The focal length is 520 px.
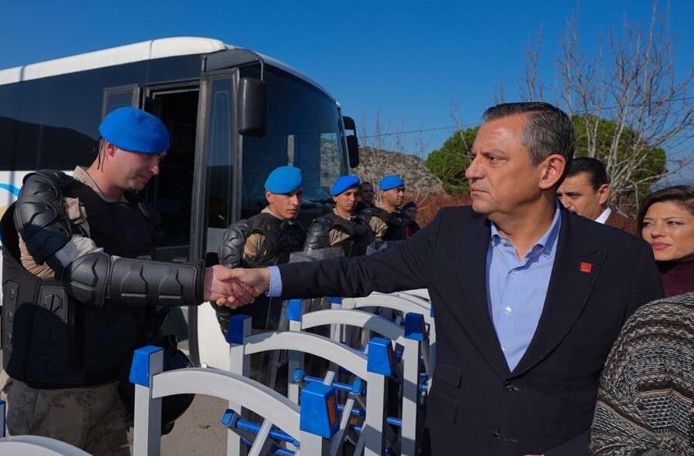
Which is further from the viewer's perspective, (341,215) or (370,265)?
(341,215)

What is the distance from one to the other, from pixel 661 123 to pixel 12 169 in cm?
994

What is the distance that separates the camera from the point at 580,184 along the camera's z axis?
10.7 ft

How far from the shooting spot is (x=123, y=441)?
92.1 inches

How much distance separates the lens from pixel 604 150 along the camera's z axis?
9.77 metres

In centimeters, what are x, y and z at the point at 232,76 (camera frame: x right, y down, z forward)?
(-104, -138, 467)

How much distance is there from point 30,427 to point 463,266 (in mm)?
1820

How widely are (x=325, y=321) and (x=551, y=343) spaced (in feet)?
4.23

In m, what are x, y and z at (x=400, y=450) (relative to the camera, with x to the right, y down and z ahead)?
(0.27, 1.12, 2.60)

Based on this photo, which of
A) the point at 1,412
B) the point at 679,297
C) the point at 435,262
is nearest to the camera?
the point at 1,412

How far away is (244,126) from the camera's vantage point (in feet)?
14.6

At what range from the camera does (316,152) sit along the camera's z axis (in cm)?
583

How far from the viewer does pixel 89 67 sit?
5697 mm

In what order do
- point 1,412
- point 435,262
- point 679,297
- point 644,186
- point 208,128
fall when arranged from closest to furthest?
1. point 1,412
2. point 679,297
3. point 435,262
4. point 208,128
5. point 644,186

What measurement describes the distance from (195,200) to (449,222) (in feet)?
10.7

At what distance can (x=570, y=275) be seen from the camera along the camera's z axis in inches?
64.2

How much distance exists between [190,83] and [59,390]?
350cm

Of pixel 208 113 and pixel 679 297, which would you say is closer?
pixel 679 297

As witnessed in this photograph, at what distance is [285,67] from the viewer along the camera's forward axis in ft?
18.0

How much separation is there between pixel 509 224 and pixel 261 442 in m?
1.17

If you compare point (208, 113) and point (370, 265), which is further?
point (208, 113)

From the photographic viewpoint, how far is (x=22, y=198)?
186 cm

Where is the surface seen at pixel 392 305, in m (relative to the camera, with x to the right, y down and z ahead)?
(0.27, 0.47, 3.13)
